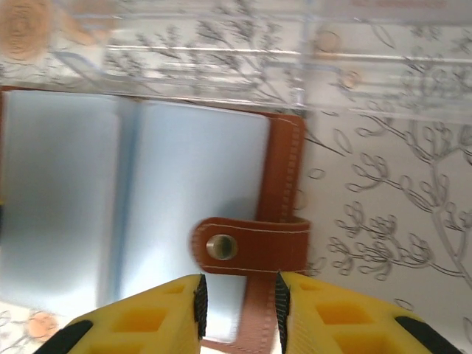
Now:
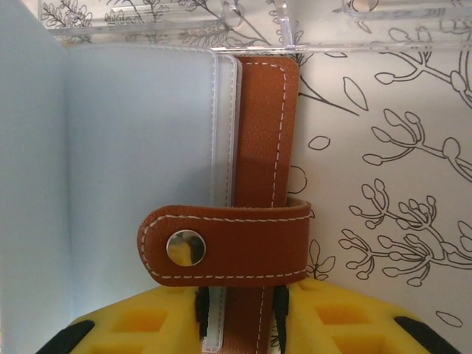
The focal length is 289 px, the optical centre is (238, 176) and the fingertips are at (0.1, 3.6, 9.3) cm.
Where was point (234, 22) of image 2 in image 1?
[258, 84]
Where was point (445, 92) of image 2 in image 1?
[401, 145]
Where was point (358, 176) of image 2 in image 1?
[343, 199]
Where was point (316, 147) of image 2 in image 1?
[314, 177]
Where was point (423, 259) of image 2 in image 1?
[386, 260]
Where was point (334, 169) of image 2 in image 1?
[326, 193]
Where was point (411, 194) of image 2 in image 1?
[379, 213]
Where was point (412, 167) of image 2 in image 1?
[379, 194]
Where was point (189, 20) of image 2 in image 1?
[226, 80]
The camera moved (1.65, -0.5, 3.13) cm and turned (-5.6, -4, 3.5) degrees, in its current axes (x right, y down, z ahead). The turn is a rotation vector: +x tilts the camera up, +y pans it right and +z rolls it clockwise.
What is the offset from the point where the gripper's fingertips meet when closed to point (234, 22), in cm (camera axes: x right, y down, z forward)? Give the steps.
In image 1: (258, 84)
Lens distortion: small
With the camera's turn undone = (258, 84) rotated by (5.6, 4, -3.5) degrees = (273, 49)
Parallax in x = 273 - 234 = 39 px
Pixels from centre = 273 - 238 = 35 px
Depth = (focal length * move right - pixels from centre * move ahead) / parallax = (289 * 1.65 - 35 * 3.13) / 39 = (476.85 - 109.55) / 39 = 367.3 / 39 = 9.4 cm
Right of the camera = (x - centre x) * depth / focal length = (234 - 238) * 9.4 / 289 = -0.1 cm
Down from the camera = (y - centre y) * depth / focal length = (22 - 176) * 9.4 / 289 = -5.0 cm
From the fingertips = (right, down, depth) - fingertips = (-0.1, -5.0, 9.4) - (0.1, 3.6, 9.3) = (-0.2, -8.6, 0.1) cm
If I closed now, would that point be between the fingertips? no
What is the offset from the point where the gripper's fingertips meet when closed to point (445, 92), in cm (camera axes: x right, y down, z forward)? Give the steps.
In image 1: (401, 145)
Lens distortion: small
With the camera's turn undone = (401, 145) rotated by (5.6, 4, -3.5) degrees = (429, 103)
Parallax in x = 429 - 445 = -16 px
Pixels from centre = 429 - 238 = 191 px
Depth = (focal length * move right - pixels from centre * move ahead) / parallax = (289 * 1.65 - 191 * 3.13) / (-16) = (476.85 - 597.83) / (-16) = -120.98 / (-16) = 7.6 cm
Right of the camera = (x - centre x) * depth / focal length = (445 - 238) * 7.6 / 289 = 5.4 cm
Down from the camera = (y - centre y) * depth / focal length = (92 - 176) * 7.6 / 289 = -2.2 cm
From the fingertips = (right, down, depth) - fingertips = (5.4, -2.2, 7.6) - (0.1, 3.6, 9.3) = (5.3, -5.8, -1.7) cm
If I closed now, would that point be between the fingertips? no
